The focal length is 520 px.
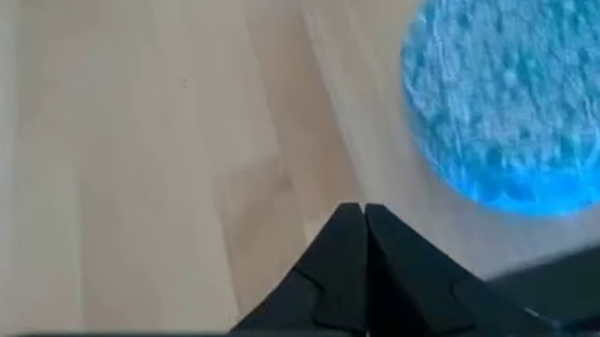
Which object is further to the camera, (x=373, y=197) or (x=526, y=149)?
(x=373, y=197)

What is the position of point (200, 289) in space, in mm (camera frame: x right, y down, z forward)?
(-57, 69, 309)

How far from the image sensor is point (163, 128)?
1.180ft

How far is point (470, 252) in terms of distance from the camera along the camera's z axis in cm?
14.1

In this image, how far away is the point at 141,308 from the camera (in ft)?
1.03

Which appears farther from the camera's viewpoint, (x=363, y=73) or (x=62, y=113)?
(x=62, y=113)

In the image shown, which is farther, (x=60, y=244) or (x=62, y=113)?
(x=62, y=113)

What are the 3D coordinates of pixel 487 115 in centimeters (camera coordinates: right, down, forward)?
(4.2, -1.2, 11.5)

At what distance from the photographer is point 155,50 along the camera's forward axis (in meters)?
0.39

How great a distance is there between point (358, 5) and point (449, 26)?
0.203ft

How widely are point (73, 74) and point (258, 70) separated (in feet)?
0.48

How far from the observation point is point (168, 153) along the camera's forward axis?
350 mm

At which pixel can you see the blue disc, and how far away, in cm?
(544, 83), 11.3 cm

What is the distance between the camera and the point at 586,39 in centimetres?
11.4

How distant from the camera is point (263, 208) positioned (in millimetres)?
320

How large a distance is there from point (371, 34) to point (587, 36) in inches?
2.94

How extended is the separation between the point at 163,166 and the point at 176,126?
0.098 feet

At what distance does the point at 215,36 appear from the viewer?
0.38 meters
